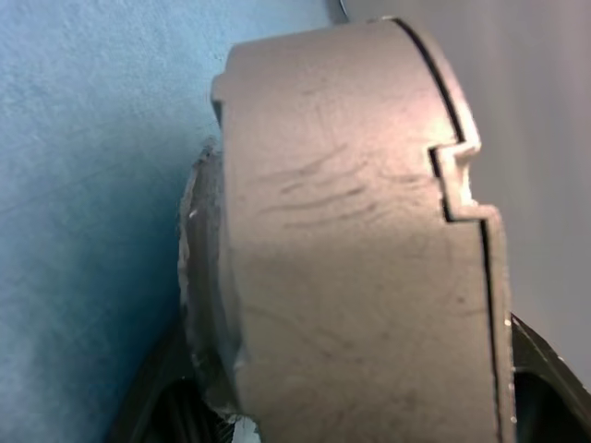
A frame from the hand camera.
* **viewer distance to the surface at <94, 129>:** 85 millimeters
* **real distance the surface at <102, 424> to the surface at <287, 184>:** 59 millimeters
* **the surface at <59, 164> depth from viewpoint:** 76 millimeters
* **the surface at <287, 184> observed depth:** 58 millimeters
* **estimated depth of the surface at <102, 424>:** 71 millimeters
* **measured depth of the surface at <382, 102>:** 60 millimeters
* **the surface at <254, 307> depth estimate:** 56 millimeters
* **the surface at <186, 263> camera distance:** 71 millimeters
